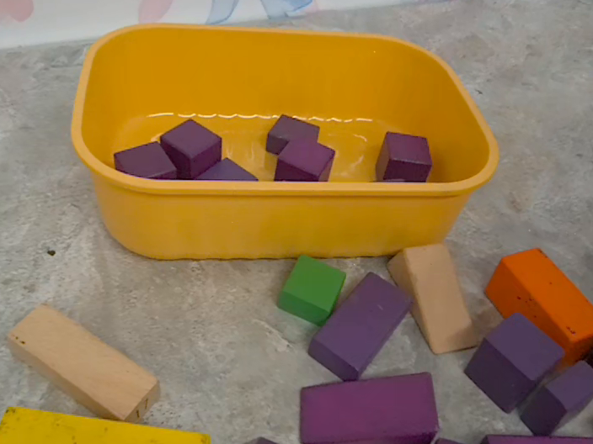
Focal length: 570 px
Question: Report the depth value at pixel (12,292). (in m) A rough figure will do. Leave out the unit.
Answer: 0.30

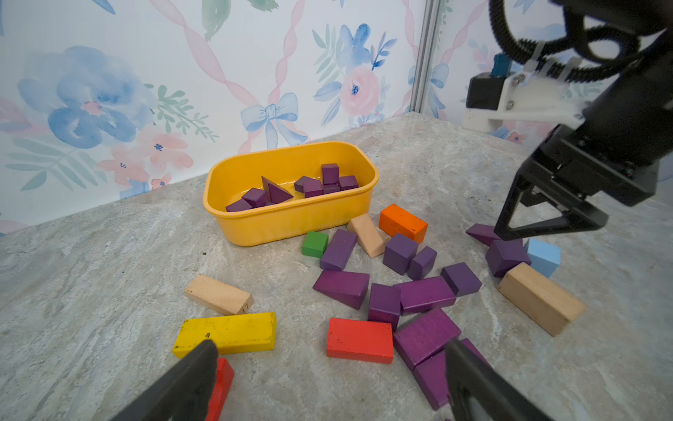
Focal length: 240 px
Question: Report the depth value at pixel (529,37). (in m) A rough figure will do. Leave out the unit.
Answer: 0.53

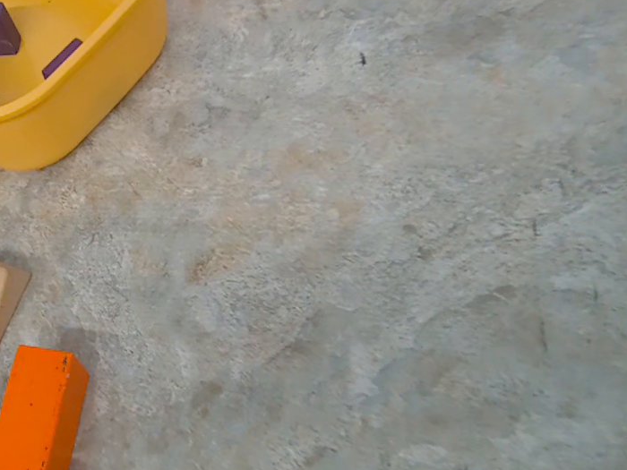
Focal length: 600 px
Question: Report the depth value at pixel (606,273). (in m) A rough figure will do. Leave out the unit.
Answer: 0.34

